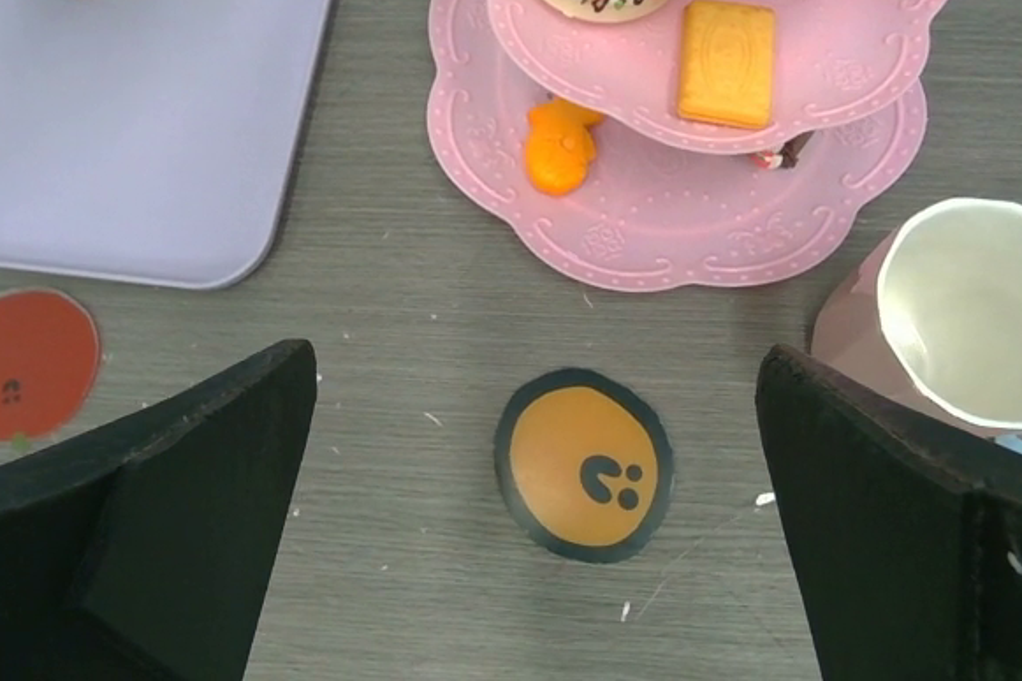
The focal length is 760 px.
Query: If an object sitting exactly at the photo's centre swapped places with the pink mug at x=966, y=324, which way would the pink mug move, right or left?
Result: left
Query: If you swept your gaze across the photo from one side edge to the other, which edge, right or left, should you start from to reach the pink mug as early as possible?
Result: right
